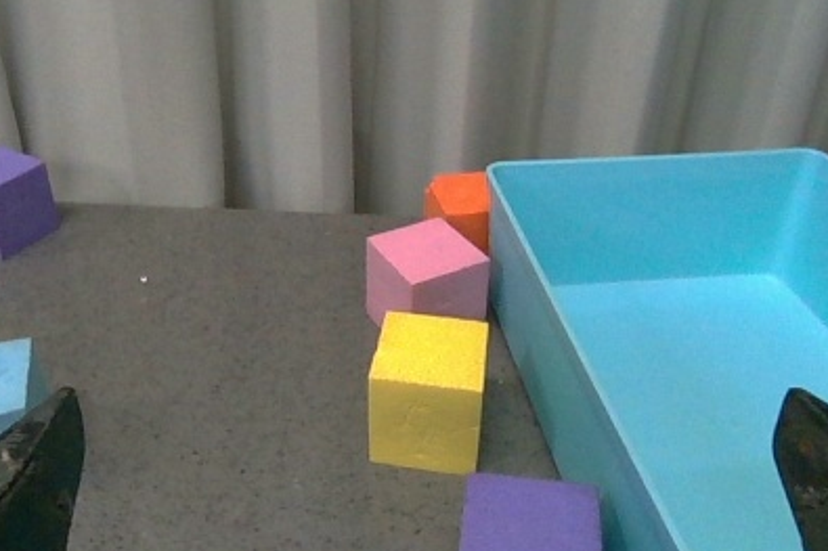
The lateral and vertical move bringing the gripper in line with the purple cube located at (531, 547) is 6.9 centimeters to the right and 21.6 centimeters down.
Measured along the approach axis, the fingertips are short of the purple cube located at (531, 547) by 15.3 centimeters.
